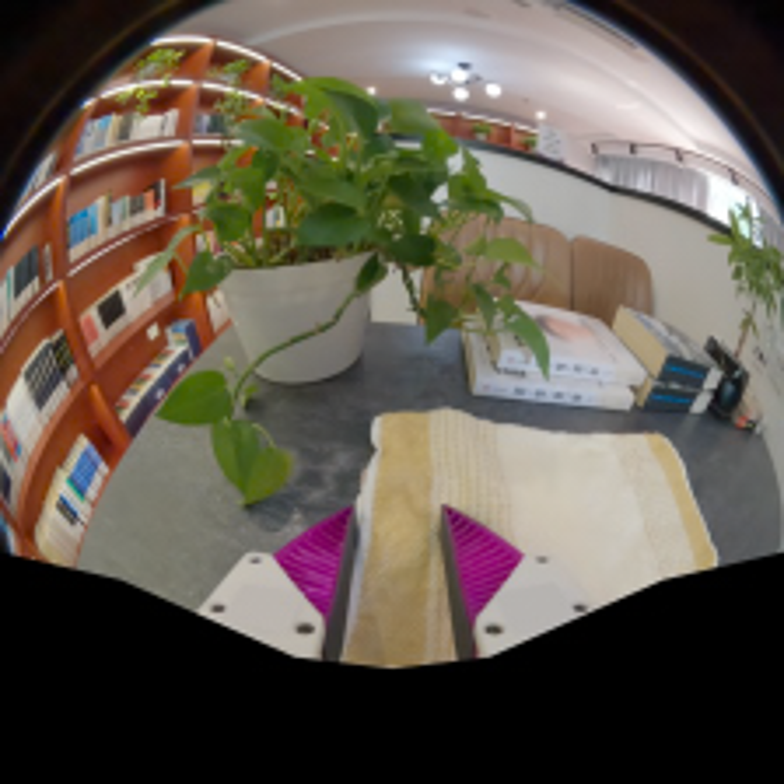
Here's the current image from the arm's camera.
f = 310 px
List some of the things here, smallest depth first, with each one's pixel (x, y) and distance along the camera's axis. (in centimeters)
white book: [481, 376]; 29.8 cm
white book: [579, 344]; 31.7 cm
brown leather chair: [551, 285]; 72.3 cm
brown leather chair: [607, 278]; 76.0 cm
white book: [162, 285]; 122.9 cm

